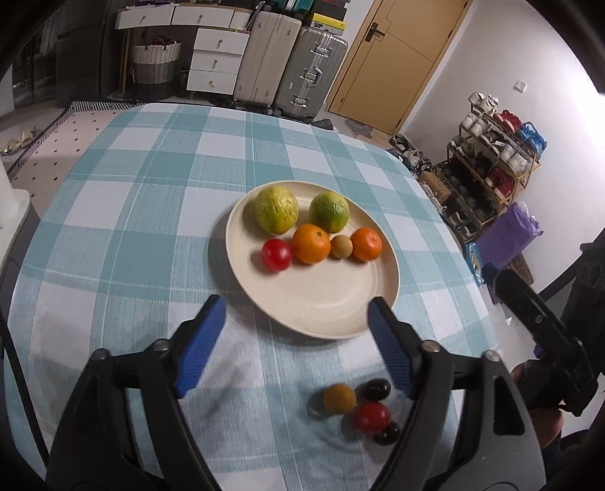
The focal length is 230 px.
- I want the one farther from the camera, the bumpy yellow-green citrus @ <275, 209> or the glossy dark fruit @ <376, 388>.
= bumpy yellow-green citrus
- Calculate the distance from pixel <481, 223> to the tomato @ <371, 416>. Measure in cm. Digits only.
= 182.7
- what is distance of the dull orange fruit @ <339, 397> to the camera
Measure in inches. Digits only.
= 6.5
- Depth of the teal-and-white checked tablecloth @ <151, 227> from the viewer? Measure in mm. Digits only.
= 235
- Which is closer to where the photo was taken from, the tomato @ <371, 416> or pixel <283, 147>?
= tomato @ <371, 416>
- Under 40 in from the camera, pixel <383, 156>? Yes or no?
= Yes
